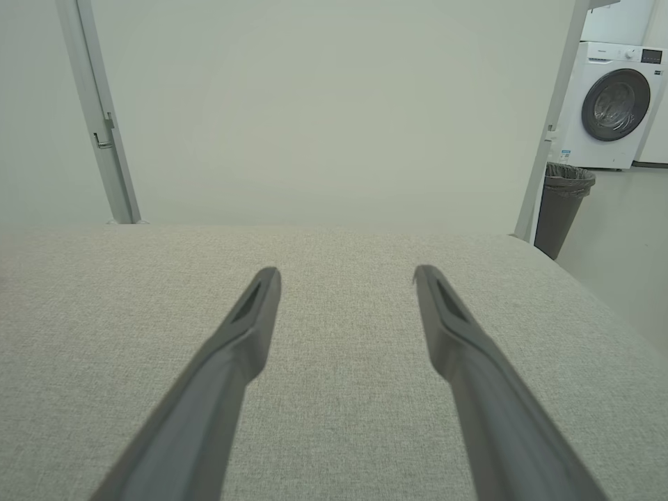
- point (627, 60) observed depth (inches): 87.8
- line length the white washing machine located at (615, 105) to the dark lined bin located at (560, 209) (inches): 79.3
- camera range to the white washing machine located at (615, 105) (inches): 93.6
